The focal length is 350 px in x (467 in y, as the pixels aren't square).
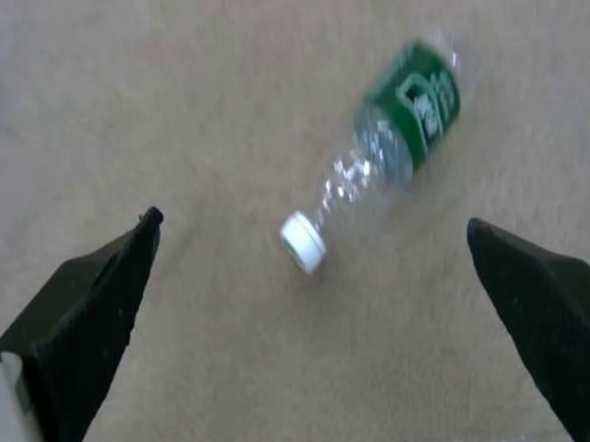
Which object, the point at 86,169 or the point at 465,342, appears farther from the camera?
the point at 86,169

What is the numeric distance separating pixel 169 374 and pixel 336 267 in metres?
0.126

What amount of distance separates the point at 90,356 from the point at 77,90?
0.306 metres

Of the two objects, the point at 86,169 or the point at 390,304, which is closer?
the point at 390,304

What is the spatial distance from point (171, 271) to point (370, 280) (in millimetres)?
142

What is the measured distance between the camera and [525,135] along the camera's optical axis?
263 mm

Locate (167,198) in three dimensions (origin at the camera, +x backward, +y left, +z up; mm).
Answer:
(-278, 99, 13)

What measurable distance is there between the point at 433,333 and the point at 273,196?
0.431 feet

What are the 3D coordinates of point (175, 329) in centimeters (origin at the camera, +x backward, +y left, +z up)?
(-24.5, 8.3, -5.7)

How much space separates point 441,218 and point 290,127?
12.4 cm

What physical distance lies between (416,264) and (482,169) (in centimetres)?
7.4

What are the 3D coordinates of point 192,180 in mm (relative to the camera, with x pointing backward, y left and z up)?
(-280, 81, 23)

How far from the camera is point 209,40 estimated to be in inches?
12.71

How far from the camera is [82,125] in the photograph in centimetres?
30.9

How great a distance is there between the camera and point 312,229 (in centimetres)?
22.9

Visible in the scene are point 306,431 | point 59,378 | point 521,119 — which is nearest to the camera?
point 59,378

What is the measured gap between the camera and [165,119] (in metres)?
0.302

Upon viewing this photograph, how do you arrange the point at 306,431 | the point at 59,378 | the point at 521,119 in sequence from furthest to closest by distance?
1. the point at 521,119
2. the point at 306,431
3. the point at 59,378

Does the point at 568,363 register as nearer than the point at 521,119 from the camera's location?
Yes

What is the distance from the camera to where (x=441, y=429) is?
0.688 feet

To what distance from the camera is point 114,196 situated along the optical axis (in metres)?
0.284

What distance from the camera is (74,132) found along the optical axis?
30.8 centimetres

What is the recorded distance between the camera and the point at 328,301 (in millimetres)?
241
